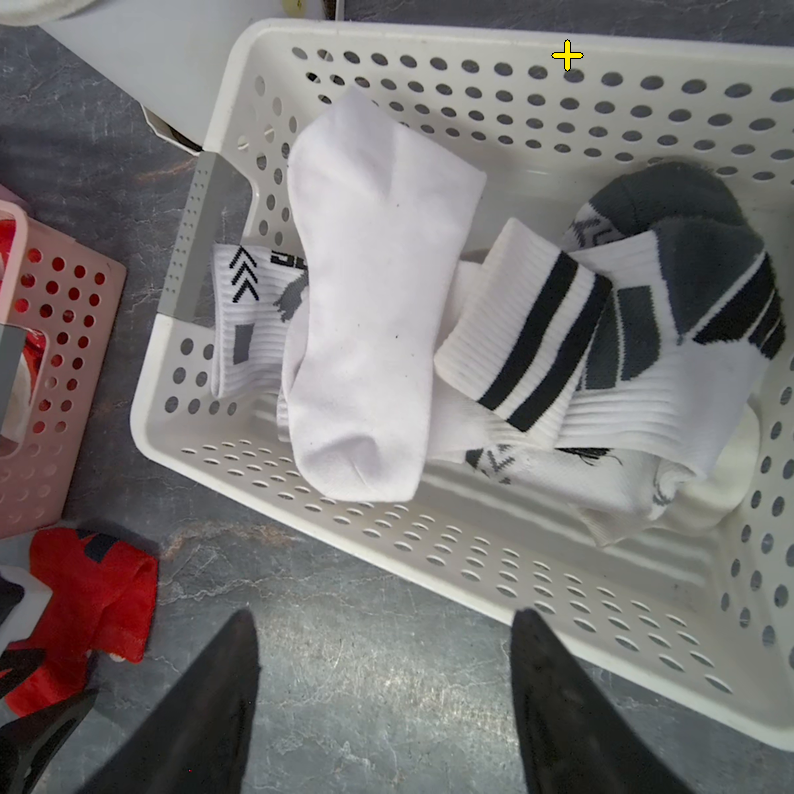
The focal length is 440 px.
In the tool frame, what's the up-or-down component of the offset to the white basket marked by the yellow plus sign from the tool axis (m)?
up: 0.118

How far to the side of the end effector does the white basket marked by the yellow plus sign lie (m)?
right: 0.072

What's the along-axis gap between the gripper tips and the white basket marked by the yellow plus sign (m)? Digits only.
0.149

